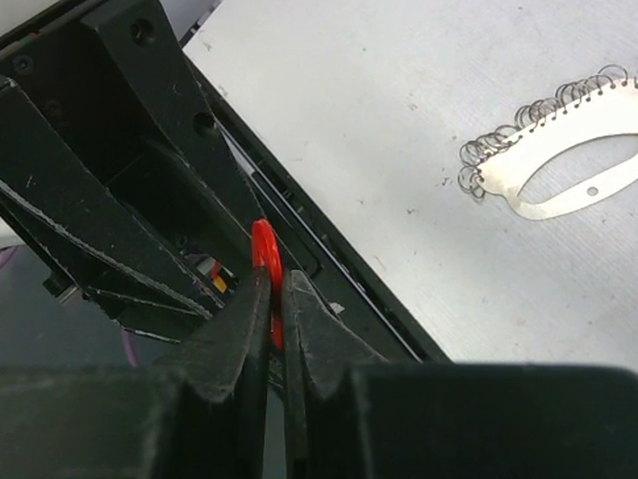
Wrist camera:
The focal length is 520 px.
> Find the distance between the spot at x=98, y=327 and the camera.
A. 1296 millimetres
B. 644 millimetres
B. 644 millimetres
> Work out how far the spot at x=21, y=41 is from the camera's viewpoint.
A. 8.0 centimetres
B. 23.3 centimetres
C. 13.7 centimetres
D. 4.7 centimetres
C. 13.7 centimetres
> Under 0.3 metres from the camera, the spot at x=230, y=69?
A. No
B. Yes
A. No
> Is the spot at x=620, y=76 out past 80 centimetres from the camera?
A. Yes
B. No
B. No
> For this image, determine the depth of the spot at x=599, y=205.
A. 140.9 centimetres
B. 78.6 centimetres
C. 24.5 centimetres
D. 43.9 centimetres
D. 43.9 centimetres
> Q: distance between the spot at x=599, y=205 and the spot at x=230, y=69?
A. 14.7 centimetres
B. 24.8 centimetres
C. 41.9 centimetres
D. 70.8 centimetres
C. 41.9 centimetres
